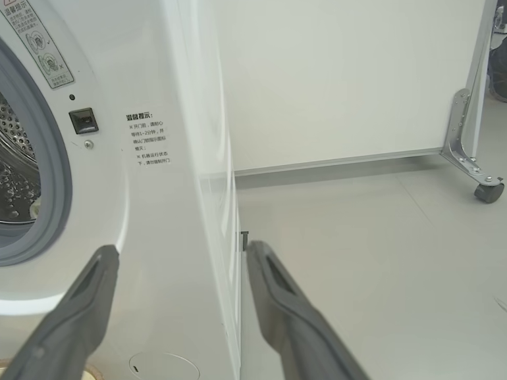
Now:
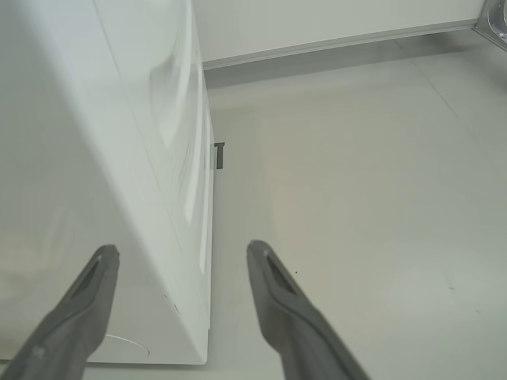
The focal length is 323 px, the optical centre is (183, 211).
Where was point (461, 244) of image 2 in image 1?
[430, 316]
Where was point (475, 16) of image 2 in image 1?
[441, 145]
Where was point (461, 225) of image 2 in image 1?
[430, 302]
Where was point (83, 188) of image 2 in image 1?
[199, 256]
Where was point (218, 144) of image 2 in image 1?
[244, 233]
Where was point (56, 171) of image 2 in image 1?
[190, 248]
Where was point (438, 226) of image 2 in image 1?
[412, 302]
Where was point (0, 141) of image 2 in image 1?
[171, 234]
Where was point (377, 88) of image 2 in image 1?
[368, 196]
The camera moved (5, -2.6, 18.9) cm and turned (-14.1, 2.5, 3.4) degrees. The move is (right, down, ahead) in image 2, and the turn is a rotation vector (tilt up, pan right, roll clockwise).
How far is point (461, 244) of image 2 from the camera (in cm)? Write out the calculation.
In image 1: (430, 316)
Lens distortion: too large to triangulate
Depth by eye: about 41.5 cm
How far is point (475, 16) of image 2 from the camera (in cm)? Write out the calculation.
In image 1: (441, 145)
Lens distortion: too large to triangulate
Depth by eye: about 60.6 cm
